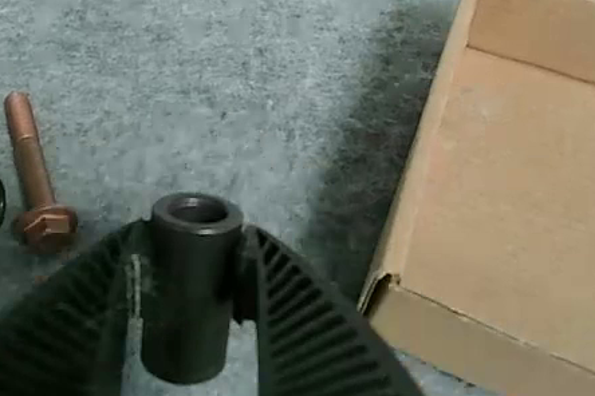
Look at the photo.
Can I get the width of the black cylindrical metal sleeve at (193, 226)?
~1.7 centimetres.
